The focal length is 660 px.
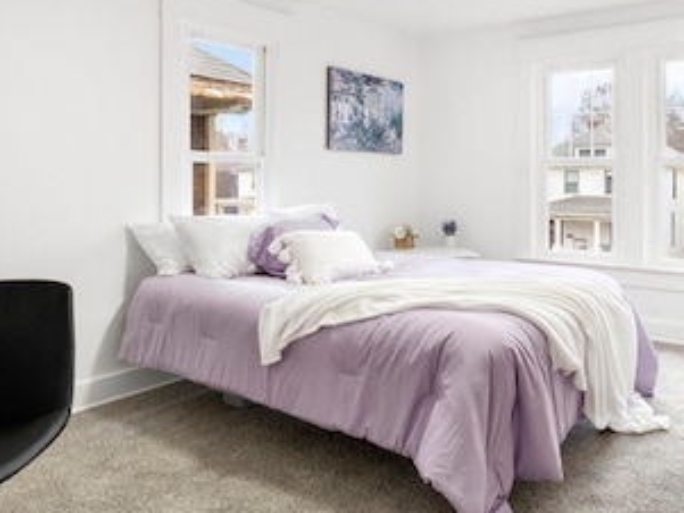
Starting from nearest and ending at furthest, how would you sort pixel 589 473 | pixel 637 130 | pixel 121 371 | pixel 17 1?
pixel 589 473, pixel 17 1, pixel 121 371, pixel 637 130

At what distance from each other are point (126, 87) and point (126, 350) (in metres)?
1.41

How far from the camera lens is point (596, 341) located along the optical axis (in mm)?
2708

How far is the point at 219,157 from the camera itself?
4.21 meters

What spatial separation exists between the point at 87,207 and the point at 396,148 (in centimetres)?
262

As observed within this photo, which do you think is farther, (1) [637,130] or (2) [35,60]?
(1) [637,130]

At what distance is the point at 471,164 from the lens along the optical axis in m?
5.41

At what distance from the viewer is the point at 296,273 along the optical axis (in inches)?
139

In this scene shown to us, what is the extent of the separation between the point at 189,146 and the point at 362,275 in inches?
52.2

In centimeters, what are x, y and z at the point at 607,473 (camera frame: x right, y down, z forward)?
(108, 87, 265)

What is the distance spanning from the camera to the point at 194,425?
3410mm

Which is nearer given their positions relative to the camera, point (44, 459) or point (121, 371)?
point (44, 459)

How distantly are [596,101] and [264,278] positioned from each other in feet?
9.75

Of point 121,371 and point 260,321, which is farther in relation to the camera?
point 121,371

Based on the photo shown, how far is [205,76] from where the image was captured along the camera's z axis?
411cm

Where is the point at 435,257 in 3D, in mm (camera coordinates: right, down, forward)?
(640, -3, 4374)

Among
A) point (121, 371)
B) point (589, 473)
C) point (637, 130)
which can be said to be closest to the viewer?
point (589, 473)

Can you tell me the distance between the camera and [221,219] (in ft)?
12.6

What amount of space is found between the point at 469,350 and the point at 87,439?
1.93 m

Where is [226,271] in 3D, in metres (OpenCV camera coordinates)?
(-0.59, 0.06, 3.65)

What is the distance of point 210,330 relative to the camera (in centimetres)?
325

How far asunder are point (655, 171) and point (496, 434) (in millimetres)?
3117

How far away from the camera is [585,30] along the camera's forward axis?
4644 millimetres
